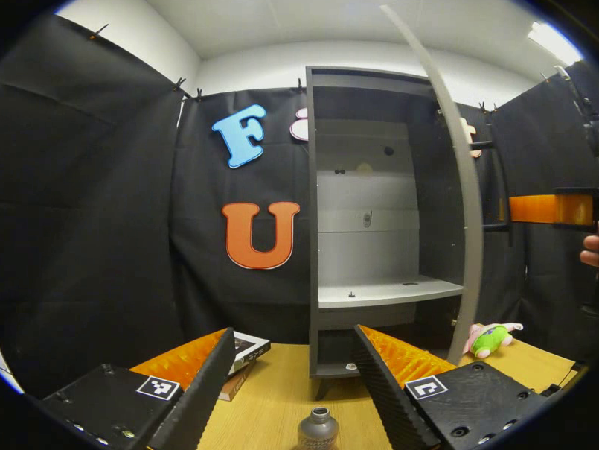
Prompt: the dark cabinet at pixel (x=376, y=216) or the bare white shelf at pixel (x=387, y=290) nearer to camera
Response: The bare white shelf.

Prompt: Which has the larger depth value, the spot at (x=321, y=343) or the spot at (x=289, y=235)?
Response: The spot at (x=289, y=235).

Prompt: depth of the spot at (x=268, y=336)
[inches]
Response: 32.5 in.

